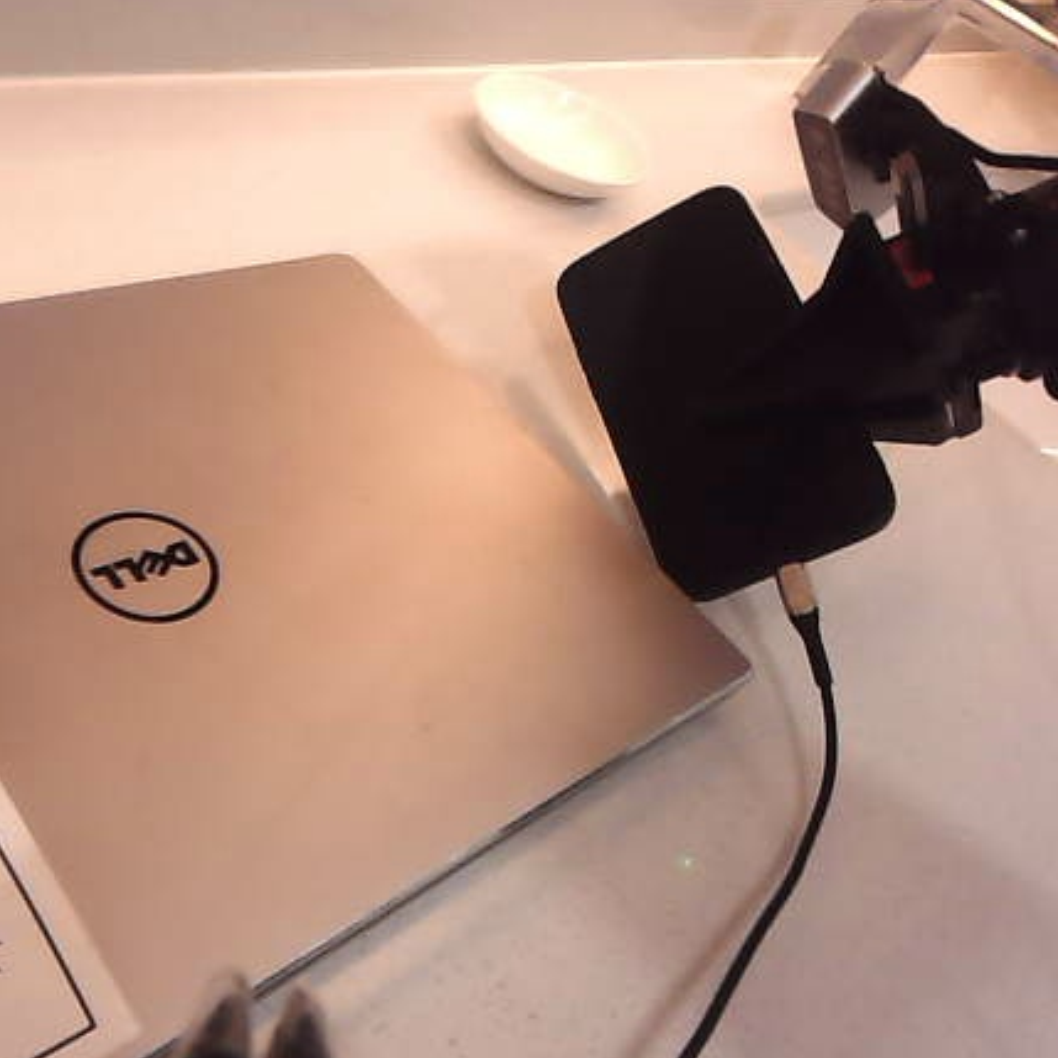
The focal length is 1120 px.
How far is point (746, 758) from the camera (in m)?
0.365
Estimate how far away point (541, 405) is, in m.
0.458
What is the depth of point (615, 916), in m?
0.310
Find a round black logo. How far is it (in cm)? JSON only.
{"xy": [146, 568], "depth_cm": 30.8}
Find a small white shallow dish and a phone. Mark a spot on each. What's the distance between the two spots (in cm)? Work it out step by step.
Small white shallow dish: at (558, 134), depth ≈ 61.8 cm
Phone: at (721, 385), depth ≈ 40.6 cm
Difference in the image plane ≈ 17.8 cm
Depth difference = 61.8 - 40.6 = 21.2 cm
Total distance = √(difference in the image plane² + depth difference²) = √(17.8² + 21.2²) = 27.7 cm
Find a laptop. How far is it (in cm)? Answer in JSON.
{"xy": [102, 610], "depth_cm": 29.4}
